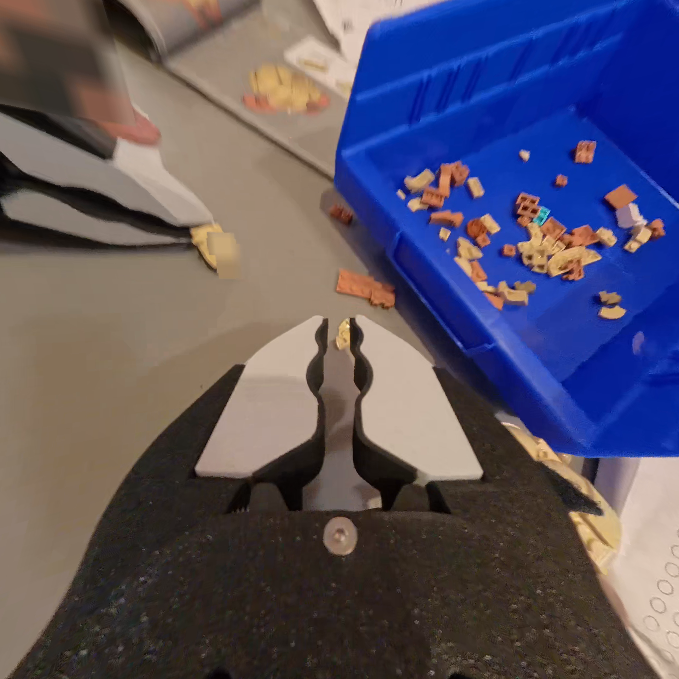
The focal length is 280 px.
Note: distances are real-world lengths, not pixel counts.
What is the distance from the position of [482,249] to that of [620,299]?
0.106 metres

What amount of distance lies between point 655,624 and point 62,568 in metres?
0.282

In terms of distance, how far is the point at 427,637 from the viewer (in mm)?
39

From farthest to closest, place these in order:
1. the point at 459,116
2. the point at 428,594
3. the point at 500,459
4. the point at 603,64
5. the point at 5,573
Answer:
the point at 603,64 → the point at 459,116 → the point at 5,573 → the point at 500,459 → the point at 428,594

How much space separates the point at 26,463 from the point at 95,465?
0.033m

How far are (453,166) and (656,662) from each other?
1.018ft

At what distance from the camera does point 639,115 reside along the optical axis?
249 millimetres

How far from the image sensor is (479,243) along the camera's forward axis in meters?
0.214

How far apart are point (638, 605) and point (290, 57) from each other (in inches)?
17.44

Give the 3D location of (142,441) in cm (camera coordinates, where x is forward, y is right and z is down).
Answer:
(15.6, -10.7, 5.6)

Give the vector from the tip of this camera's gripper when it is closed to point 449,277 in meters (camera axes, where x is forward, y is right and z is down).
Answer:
(0.005, 0.058, -0.023)

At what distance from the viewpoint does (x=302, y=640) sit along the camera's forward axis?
39mm

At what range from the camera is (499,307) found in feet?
0.656

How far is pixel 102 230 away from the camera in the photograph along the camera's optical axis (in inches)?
6.41

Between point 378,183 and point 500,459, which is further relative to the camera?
point 378,183

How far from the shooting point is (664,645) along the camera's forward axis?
0.132 m

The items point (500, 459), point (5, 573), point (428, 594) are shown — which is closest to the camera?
point (428, 594)

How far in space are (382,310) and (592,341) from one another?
0.505 feet

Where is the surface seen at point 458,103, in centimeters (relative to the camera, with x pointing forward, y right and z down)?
(18.9, 7.9, -15.7)

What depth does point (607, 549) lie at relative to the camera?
0.111 meters

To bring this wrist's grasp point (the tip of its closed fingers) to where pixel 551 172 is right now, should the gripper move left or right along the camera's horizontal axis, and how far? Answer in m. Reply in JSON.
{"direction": "right", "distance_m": 0.187}

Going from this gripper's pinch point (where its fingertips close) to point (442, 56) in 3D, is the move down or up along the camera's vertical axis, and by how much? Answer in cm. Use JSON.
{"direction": "up", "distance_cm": 14.3}

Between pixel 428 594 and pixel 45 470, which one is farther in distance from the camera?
pixel 45 470

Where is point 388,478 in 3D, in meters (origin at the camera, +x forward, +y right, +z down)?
(0.070, 0.012, 0.034)

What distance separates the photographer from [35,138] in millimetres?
117

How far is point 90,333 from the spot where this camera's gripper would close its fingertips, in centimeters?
15.0
